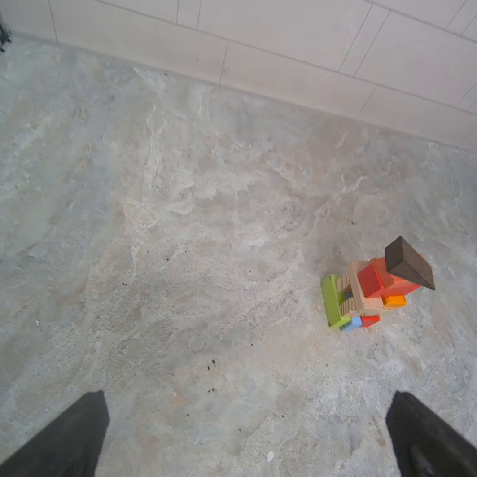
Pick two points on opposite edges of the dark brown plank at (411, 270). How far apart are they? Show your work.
Actual size ≈ 6.6 cm
Endpoints: (387, 247), (431, 289)
Size in pixels = sqrt((431 - 387)^2 + (289 - 247)^2) = 61 px
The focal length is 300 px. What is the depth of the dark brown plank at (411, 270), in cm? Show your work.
Depth = focal length * actual size / size in pixels = 300 * 6.6 / 61 = 32.5 cm
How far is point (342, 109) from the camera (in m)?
0.702
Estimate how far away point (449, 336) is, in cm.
45.4
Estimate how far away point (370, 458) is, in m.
0.337
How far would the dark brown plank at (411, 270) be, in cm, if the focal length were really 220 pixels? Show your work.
Depth = focal length * actual size / size in pixels = 220 * 6.6 / 61 = 23.8 cm
